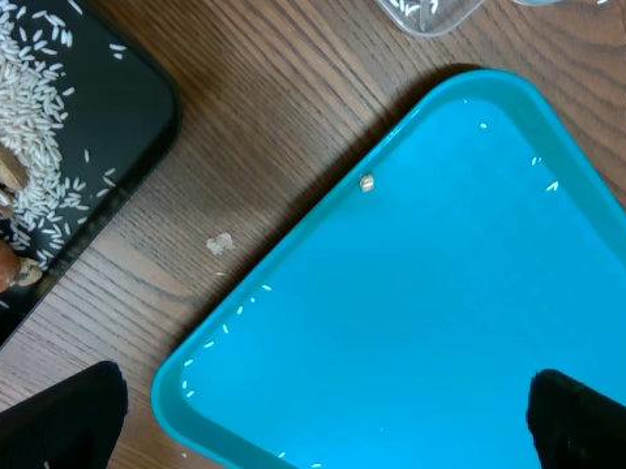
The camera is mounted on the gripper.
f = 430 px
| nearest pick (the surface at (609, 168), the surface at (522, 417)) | the surface at (609, 168) |
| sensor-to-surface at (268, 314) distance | 27 centimetres |
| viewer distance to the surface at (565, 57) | 23 centimetres |
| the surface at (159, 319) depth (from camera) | 26 centimetres |
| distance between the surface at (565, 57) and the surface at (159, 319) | 28 centimetres |
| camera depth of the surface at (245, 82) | 22 centimetres |
